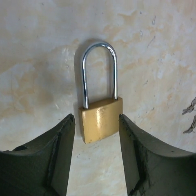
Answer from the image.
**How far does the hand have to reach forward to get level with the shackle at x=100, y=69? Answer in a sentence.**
Only counting the approach direction, the shackle at x=100, y=69 is forward of the fingertip plane by 60 millimetres.

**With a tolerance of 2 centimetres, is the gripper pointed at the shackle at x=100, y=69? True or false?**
true

